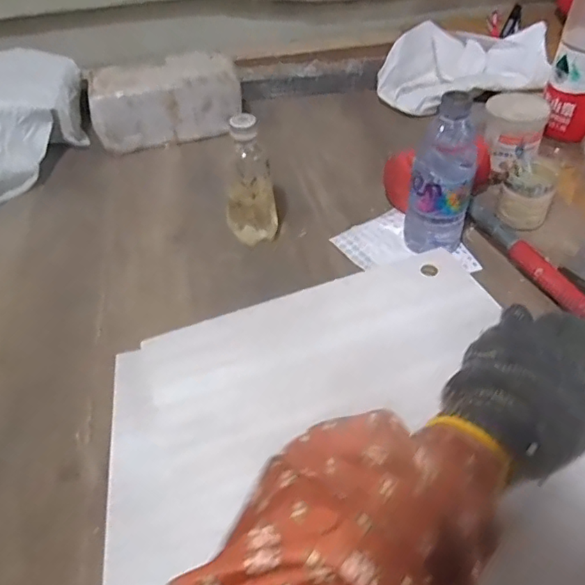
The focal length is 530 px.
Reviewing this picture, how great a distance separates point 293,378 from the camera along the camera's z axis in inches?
15.40

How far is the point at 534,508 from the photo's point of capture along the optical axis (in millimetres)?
311

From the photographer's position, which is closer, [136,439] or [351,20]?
[136,439]

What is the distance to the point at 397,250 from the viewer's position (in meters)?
0.66

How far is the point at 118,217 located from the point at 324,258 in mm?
299

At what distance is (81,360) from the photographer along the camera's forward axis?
557 millimetres

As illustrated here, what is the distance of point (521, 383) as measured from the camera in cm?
31.2

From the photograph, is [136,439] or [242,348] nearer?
[136,439]

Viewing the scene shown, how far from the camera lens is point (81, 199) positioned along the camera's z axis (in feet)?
2.50

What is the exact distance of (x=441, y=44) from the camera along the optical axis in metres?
0.87

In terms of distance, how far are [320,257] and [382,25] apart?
0.73m

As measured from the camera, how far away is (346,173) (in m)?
0.80

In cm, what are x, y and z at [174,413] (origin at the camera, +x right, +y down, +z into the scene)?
(-8.3, 8.5, 37.1)

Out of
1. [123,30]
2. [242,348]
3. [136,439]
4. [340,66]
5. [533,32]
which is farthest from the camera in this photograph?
[123,30]

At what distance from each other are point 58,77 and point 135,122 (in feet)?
0.50

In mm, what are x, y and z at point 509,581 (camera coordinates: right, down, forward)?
(121, 161, 293)

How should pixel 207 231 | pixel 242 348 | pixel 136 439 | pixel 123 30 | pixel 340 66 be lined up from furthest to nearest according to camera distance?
1. pixel 123 30
2. pixel 340 66
3. pixel 207 231
4. pixel 242 348
5. pixel 136 439

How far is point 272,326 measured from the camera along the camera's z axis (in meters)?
0.42

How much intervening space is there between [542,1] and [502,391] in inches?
45.67

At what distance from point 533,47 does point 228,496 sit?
2.719 feet

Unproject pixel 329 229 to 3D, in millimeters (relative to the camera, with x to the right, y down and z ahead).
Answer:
(49, -83, 690)

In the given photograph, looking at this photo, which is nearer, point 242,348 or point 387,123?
point 242,348

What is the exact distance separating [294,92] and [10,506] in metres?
0.77
